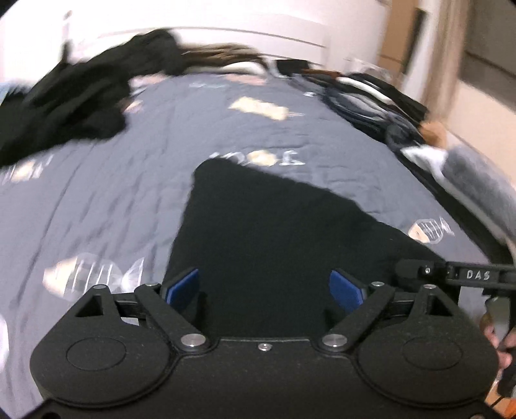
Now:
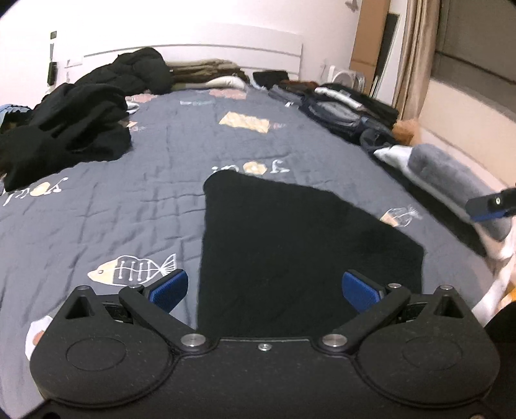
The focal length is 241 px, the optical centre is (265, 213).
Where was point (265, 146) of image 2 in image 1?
[278, 135]
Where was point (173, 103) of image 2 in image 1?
[184, 85]
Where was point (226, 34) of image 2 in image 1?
[247, 19]
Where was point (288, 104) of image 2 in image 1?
[309, 93]
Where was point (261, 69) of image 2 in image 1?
[282, 57]
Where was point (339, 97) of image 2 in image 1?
[366, 89]
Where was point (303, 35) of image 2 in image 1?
[329, 26]
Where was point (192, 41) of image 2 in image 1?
[211, 24]
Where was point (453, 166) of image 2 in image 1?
[492, 176]
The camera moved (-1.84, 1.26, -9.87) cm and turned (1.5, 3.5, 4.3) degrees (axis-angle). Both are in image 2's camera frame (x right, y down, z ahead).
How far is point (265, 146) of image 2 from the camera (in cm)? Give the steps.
Match in image 1: (278, 135)
Lens distortion: small
Corrected for the turn = (278, 135) rotated by (-1.5, -3.5, -4.3) degrees = (258, 142)
Parallax in x = 258 − 265 = -7 px, too small to triangulate
Estimated depth ≈ 72.7 cm
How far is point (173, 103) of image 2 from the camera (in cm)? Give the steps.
Match in image 1: (184, 85)
Lens distortion: too large to triangulate
Estimated depth ≈ 102.1 cm
